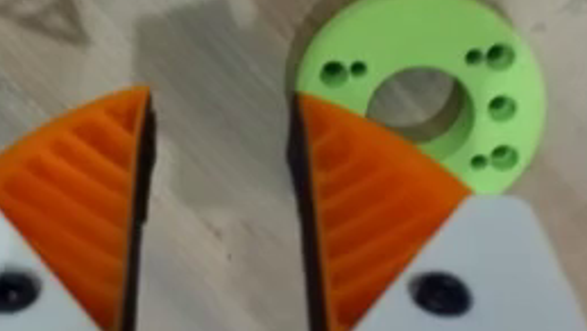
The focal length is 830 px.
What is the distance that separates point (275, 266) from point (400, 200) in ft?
0.612

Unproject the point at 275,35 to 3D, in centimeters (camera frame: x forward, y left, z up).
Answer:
(30.9, 0.7, 4.9)

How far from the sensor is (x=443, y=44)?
0.293m

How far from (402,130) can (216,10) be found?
0.086m

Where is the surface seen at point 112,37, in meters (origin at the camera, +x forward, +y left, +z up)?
(0.307, 0.069, 0.049)

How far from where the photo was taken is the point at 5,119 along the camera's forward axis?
32.0 cm

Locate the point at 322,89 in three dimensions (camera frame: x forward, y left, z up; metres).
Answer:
(0.297, -0.010, 0.027)

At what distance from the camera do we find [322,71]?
303 mm

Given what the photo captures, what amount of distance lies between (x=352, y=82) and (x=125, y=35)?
0.087 metres

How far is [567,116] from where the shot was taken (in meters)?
0.327

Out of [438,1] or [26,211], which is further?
[438,1]

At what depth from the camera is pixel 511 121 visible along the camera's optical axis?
306mm

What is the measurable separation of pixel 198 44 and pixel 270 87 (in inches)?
1.28

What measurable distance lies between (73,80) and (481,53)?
0.152 metres

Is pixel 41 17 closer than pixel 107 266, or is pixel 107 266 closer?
pixel 107 266

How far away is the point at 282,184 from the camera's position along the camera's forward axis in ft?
1.099

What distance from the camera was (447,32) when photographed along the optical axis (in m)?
0.291

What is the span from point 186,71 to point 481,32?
0.109m

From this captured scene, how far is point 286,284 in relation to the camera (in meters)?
0.354

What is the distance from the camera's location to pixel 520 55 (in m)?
0.296
